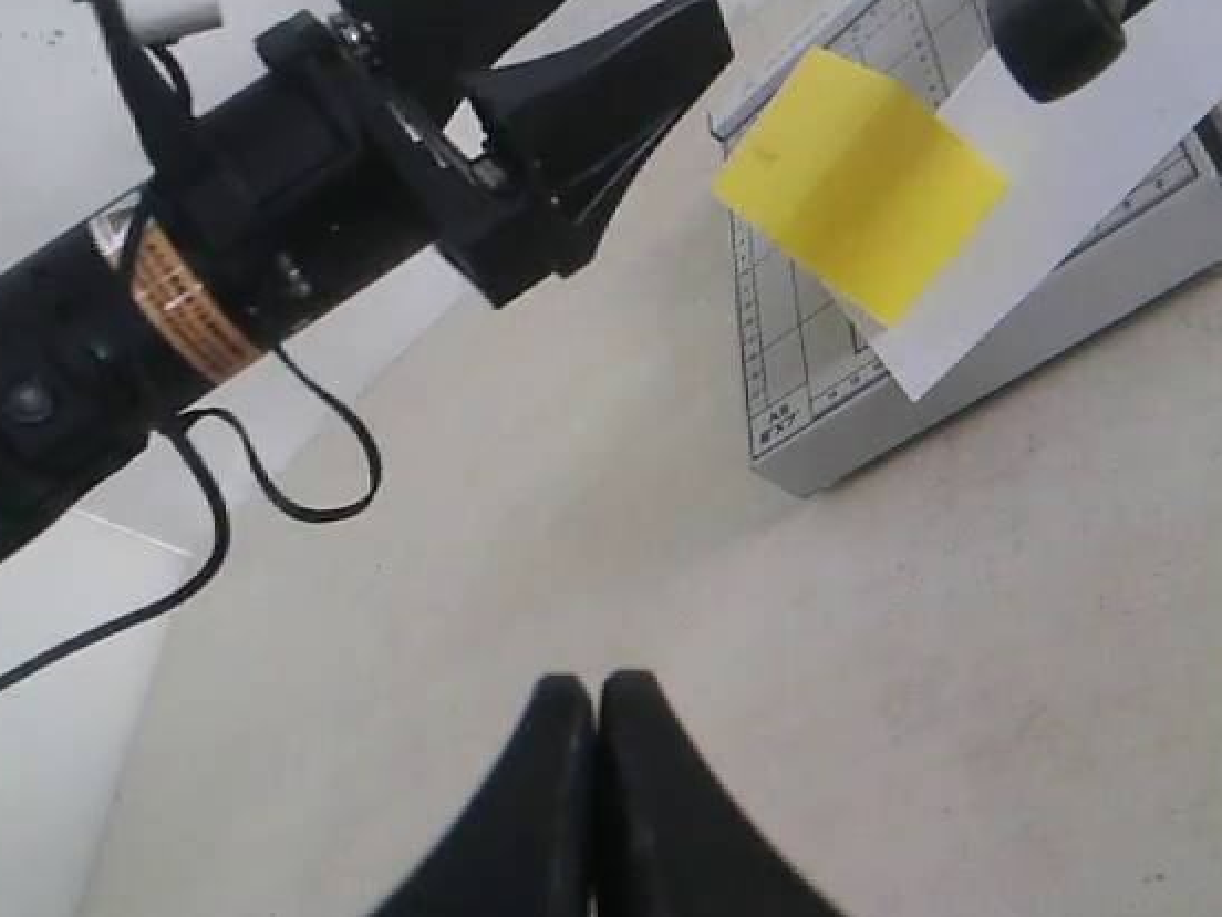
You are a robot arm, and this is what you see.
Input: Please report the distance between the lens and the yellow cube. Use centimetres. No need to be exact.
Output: 35
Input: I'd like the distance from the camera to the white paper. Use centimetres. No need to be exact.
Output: 34
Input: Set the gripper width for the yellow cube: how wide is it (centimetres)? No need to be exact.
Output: 8
